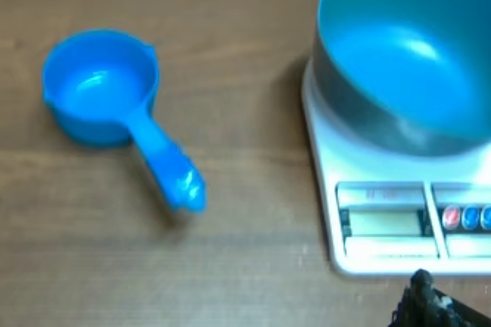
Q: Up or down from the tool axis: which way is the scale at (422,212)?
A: Down
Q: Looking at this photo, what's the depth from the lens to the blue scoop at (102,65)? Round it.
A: 41 cm
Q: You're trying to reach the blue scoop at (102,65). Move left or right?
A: Left
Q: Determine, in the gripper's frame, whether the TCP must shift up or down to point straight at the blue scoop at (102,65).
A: Down
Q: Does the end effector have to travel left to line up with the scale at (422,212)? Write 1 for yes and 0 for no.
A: 0
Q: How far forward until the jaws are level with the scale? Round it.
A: 22 cm
